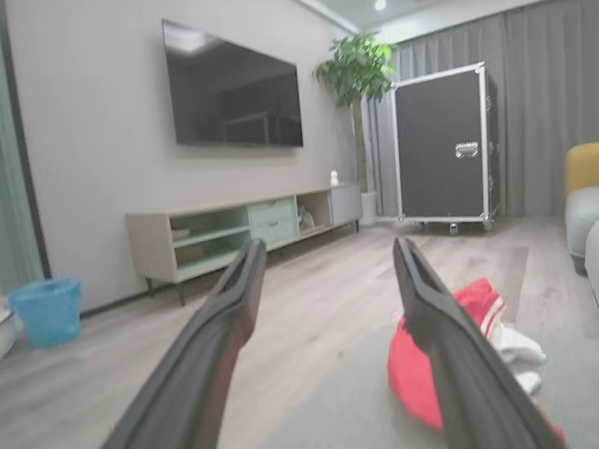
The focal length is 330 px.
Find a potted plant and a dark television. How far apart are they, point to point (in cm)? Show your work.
Potted plant: at (351, 73), depth ≈ 320.3 cm
Dark television: at (233, 85), depth ≈ 227.4 cm
Difference across the image ≈ 103.3 cm
Depth difference = 320.3 − 227.4 = 92.9 cm
Distance = √(difference across the image² + depth difference²) = √(103.3² + 92.9²) = 138.9 cm
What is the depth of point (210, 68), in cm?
211.5
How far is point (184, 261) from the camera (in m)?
1.95
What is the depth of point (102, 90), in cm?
170.9
